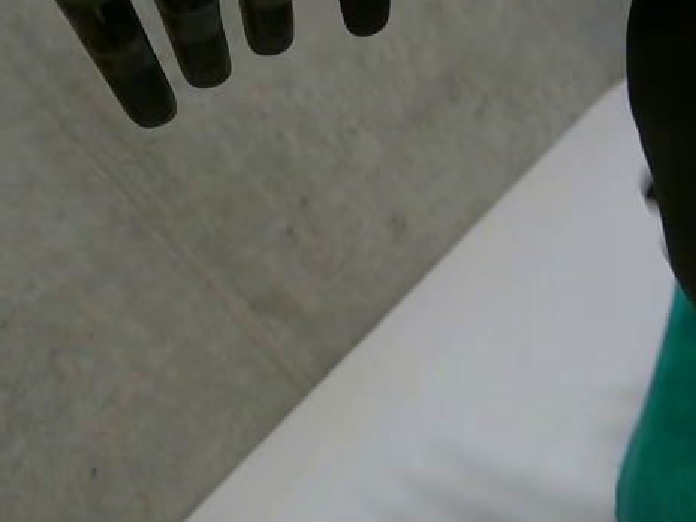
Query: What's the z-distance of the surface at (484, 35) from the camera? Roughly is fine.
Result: 795 mm.
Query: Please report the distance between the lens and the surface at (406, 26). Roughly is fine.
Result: 749 mm.
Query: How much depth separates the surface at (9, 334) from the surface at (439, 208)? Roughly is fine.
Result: 185 mm.
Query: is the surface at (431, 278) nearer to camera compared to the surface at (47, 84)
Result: No.
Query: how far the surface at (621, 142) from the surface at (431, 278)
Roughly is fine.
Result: 265 mm.
